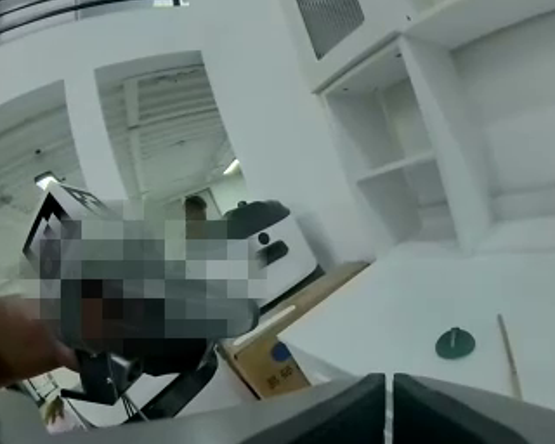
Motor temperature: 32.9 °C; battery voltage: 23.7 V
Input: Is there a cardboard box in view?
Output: Yes, there is.
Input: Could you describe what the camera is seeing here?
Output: The tilted view shows a bright room with white walls, white shelving and a white surface holding a small dark green object and a thin stick. A cardboard box and a white-and-black device sit near the middle, and part of the left side is pixelated. Dark gripper jaws show at the bottom edge.
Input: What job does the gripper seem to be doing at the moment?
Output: It's unclear; perhaps handling items on the white surface.
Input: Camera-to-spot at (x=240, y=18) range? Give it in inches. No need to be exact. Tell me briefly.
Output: I'd say 55 inches.
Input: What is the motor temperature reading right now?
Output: 32.9 °C
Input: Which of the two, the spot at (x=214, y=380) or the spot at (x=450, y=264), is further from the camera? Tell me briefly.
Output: The spot at (x=214, y=380) is further away.
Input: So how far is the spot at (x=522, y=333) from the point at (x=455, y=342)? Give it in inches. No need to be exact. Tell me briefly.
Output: About 4 inches apart.
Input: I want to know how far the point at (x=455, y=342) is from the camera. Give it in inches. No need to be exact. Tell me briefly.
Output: That's 10 inches.
